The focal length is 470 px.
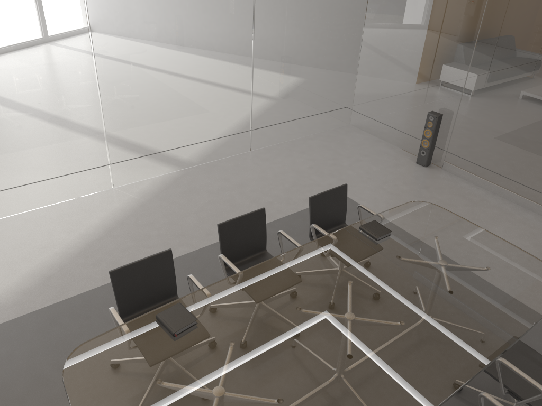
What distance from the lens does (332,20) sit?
612 cm

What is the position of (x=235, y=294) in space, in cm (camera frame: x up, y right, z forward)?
(-56, -22, 288)

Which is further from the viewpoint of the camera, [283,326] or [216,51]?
[216,51]

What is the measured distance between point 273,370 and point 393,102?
16.1 ft

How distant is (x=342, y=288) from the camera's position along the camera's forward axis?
2.97 metres

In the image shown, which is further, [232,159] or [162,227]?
[232,159]

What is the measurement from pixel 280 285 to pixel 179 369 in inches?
33.5

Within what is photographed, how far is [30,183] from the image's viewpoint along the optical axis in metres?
4.72

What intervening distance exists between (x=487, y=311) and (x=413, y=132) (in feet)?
12.7

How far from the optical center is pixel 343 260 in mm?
3213

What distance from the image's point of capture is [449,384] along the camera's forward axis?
94.2 inches

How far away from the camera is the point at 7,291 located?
383 cm

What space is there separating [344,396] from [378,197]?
11.1 ft

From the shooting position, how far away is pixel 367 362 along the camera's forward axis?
97.8 inches

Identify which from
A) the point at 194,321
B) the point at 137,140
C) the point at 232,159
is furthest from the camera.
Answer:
the point at 232,159

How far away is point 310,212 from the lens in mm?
3800

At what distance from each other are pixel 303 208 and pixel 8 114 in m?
3.01

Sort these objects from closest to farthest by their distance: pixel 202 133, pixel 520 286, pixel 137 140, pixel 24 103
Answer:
1. pixel 520 286
2. pixel 24 103
3. pixel 137 140
4. pixel 202 133

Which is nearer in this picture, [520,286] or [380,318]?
[380,318]

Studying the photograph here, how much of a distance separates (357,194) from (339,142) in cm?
146

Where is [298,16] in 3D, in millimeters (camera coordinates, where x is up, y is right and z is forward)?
(2294, 342, 5770)

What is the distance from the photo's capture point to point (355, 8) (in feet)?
20.6

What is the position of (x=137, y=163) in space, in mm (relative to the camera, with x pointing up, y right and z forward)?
(449, -1520, 5340)
